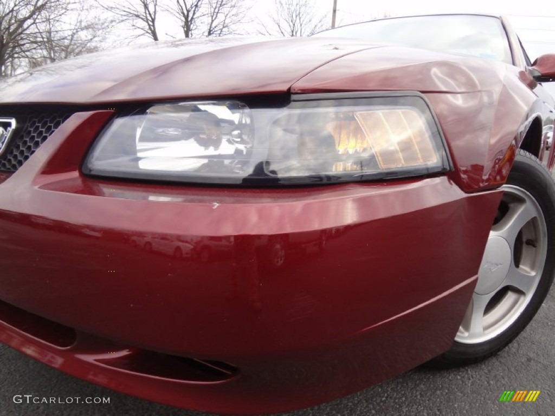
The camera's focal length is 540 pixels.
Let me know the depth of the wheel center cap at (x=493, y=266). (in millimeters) 1325
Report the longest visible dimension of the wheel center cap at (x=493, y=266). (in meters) 0.146
